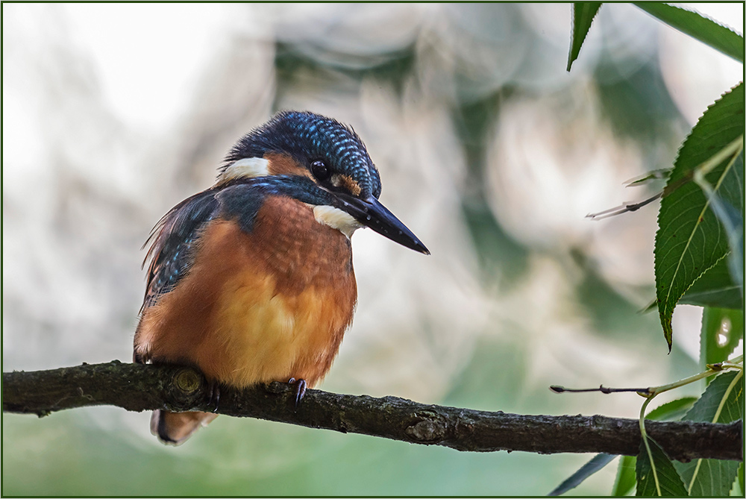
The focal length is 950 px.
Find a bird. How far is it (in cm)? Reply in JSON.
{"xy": [262, 262], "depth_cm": 29.8}
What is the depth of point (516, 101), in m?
0.440
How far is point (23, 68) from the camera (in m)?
0.338
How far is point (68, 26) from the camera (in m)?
0.341
